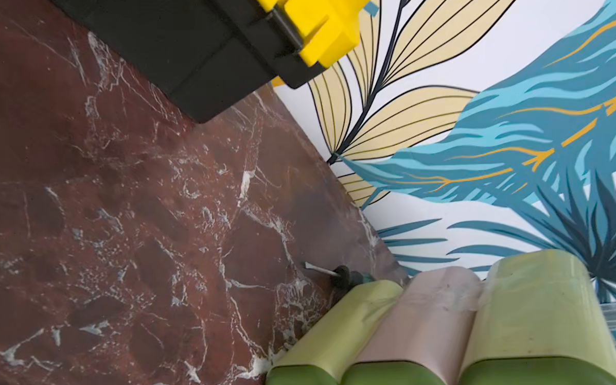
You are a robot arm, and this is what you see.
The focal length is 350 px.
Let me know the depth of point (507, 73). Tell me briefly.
Point (507, 73) has a depth from the camera of 17.7 in.
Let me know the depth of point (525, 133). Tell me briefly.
Point (525, 133) has a depth from the camera of 19.7 in.
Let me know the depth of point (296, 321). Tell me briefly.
Point (296, 321) has a depth from the camera of 13.9 in.
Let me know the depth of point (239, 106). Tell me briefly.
Point (239, 106) has a depth from the camera of 15.1 in.
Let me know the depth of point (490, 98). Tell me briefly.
Point (490, 98) has a depth from the camera of 18.5 in.
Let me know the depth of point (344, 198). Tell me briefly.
Point (344, 198) has a depth from the camera of 21.6 in.
